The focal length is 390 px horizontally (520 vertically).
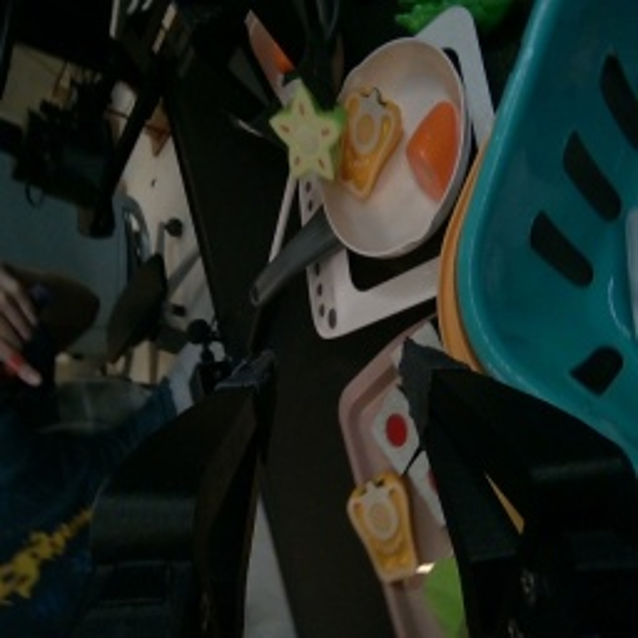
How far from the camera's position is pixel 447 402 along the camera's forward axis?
10.4 centimetres

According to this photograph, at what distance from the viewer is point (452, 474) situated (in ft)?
0.372

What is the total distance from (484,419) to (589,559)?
26 mm

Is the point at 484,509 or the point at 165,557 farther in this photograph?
the point at 484,509

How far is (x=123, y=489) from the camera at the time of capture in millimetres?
73

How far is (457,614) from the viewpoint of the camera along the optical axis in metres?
0.284

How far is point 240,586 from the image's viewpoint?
0.330 ft

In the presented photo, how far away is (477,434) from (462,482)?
2.7 centimetres

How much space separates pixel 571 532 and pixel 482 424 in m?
0.022

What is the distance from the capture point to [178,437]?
8.9 cm

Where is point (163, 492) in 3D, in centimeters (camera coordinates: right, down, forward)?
(-2.9, 2.4, 7.3)

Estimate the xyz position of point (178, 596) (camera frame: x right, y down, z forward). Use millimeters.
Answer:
(-24, 36, 67)

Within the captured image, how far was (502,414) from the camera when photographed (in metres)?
0.088

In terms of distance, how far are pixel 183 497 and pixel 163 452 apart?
0.048 ft

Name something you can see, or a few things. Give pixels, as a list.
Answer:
- basket wall [561,225]

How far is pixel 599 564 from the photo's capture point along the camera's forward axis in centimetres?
6.7

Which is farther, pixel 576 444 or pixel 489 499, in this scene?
pixel 489 499
